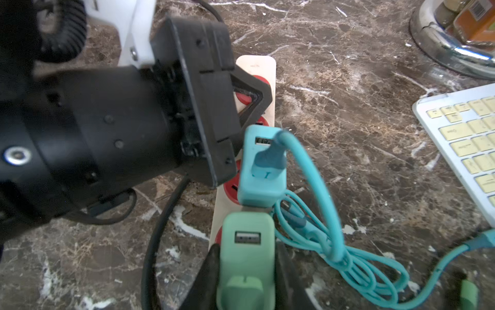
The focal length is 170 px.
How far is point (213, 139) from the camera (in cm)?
7.2
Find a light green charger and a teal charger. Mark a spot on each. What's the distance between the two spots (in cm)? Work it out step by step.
Light green charger: at (246, 252), depth ≈ 7.8 cm
Teal charger: at (262, 179), depth ≈ 8.9 cm
Difference in the image plane ≈ 3.0 cm
Depth difference = 8.9 − 7.8 = 1.1 cm
Distance = √(difference in the image plane² + depth difference²) = √(3.0² + 1.1²) = 3.2 cm
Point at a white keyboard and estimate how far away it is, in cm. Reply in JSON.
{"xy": [451, 115], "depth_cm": 18.6}
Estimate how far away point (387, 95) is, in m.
0.206
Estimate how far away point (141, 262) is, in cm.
15.0
